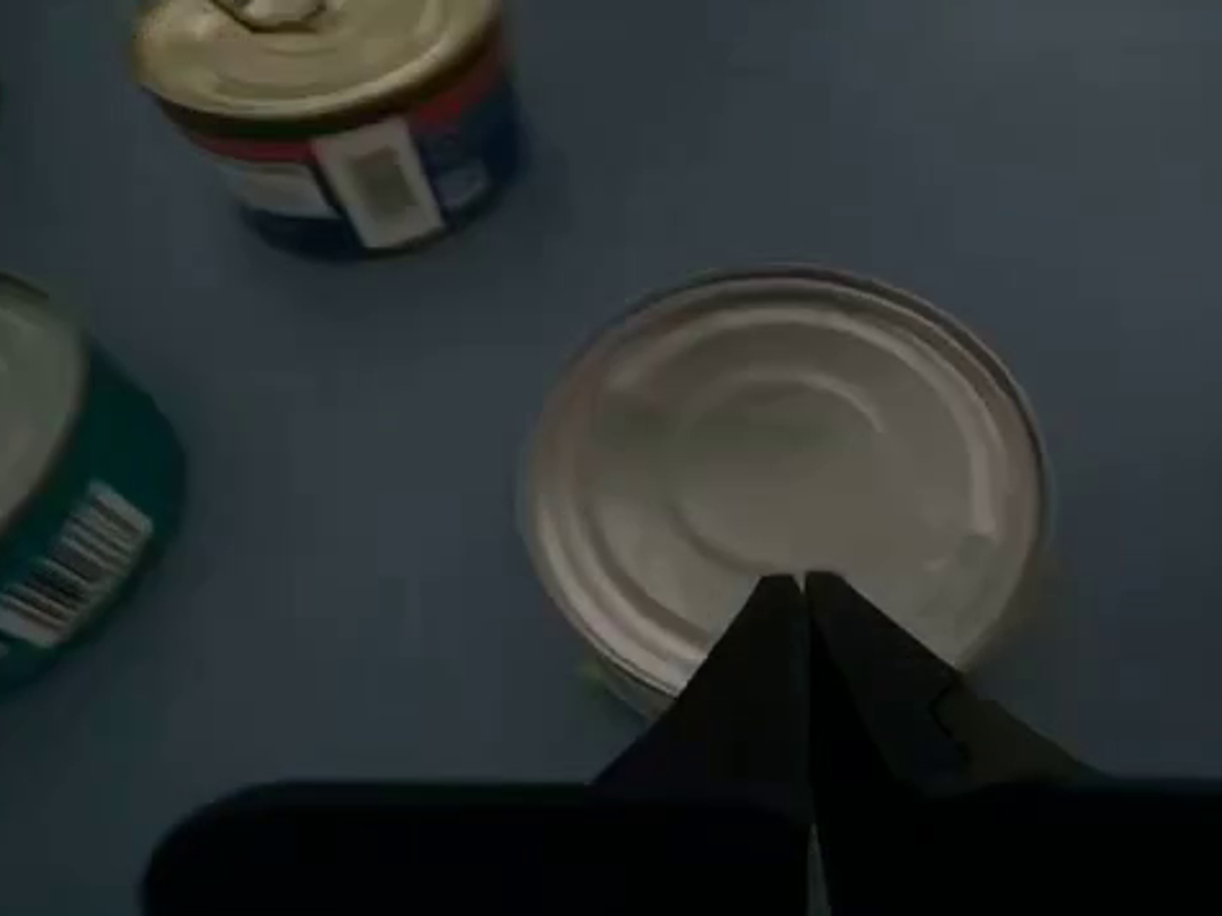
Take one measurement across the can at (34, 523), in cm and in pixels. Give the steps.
Real size ≈ 7.5 cm
Edge pixels: (34, 289), (34, 675)
Size in pixels = 675 - 289 = 386 px
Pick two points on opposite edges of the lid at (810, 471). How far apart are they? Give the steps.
Real size ≈ 8.2 cm
Edge pixels: (524, 498), (1039, 451)
Size in pixels = sqrt((1039 - 524)^2 + (498 - 451)^2) = 517 px
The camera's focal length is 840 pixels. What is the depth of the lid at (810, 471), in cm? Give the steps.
Distance = focal length * real size / size in pixels = 840 * 8.2 / 517 = 13.3 cm
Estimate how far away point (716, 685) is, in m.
0.073
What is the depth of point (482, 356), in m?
0.196
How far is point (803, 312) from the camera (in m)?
0.140
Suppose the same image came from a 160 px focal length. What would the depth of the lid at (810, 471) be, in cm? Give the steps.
Distance = focal length * real size / size in pixels = 160 * 8.2 / 517 = 2.5 cm
